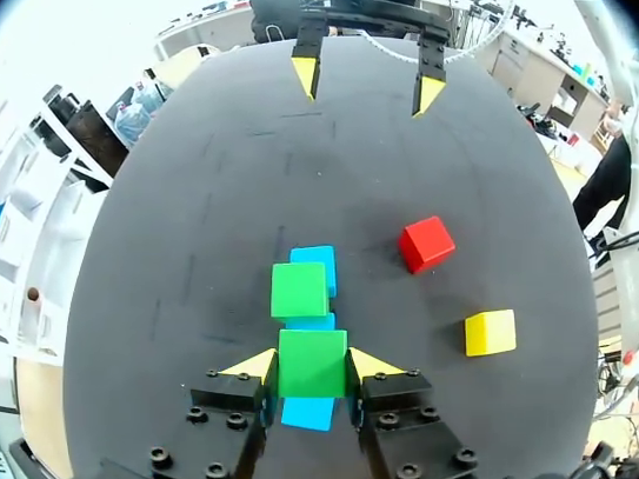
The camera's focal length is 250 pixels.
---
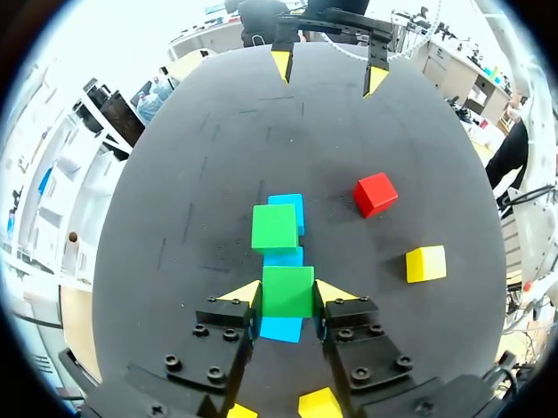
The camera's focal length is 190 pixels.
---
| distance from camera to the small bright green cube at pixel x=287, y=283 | 0.098 m |
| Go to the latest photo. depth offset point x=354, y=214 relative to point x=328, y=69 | -0.127 m |
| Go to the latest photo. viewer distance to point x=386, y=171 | 0.194 m |
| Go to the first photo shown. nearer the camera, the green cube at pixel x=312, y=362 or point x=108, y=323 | The green cube at pixel x=312, y=362 |
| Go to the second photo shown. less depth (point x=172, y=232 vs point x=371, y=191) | Point x=371, y=191 |
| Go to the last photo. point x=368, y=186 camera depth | 0.158 m |
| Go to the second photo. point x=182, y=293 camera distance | 0.169 m |
